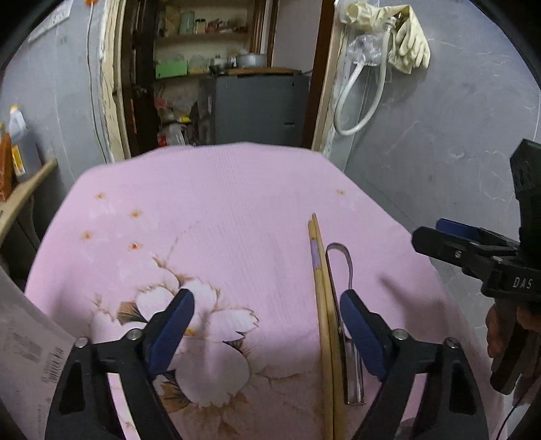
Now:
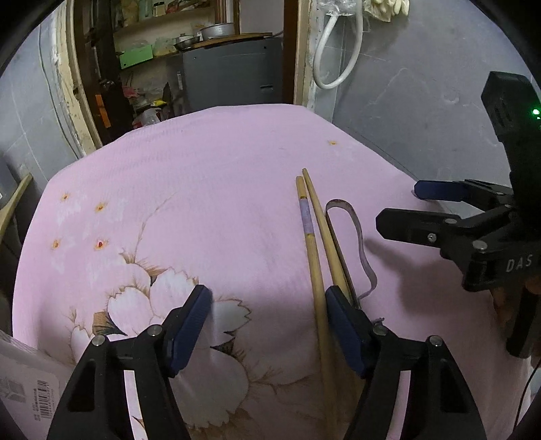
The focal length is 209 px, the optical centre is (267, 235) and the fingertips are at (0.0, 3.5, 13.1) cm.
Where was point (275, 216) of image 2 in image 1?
[286, 250]
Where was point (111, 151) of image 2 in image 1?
[147, 164]
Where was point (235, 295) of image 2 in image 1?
[249, 306]
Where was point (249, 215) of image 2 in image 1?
[265, 246]
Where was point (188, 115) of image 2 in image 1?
[219, 146]
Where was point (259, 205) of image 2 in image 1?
[274, 239]
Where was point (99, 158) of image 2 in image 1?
[135, 168]
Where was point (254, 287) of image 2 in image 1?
[264, 302]
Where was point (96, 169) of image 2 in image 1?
[132, 178]
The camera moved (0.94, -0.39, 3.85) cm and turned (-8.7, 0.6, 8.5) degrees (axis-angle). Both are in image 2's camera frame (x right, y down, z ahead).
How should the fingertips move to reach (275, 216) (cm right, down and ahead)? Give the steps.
Same point in image 1: (286, 250)
Lens distortion: small
With the camera's turn undone = (286, 250) rotated by (8.7, -0.6, -8.5) degrees = (283, 216)
Shift in x = 283 - 275 = 8 px, too small to triangulate
Depth ~ 15.5 cm
Right of the camera = (x - centre x) * depth / focal length = (275 - 267) * 15.5 / 209 = 0.6 cm
Down from the camera = (y - centre y) * depth / focal length = (216 - 235) * 15.5 / 209 = -1.4 cm
Offset = (right, down, depth) - fingertips = (0.6, -1.4, 15.5) - (0.0, 3.5, 13.1) = (0.6, -4.9, 2.4) cm
Between the fingers? no
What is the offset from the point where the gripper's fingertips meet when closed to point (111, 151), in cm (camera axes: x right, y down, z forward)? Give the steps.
Same point in image 1: (147, 164)
Lens distortion: too large to triangulate
Depth ~ 20.3 cm
Right of the camera ~ -20.8 cm
Down from the camera ~ -11.3 cm
Offset = (right, down, depth) - fingertips = (-20.8, -11.3, 20.3) - (0.0, 3.5, 13.1) = (-20.8, -14.8, 7.2) cm
Between the fingers? no
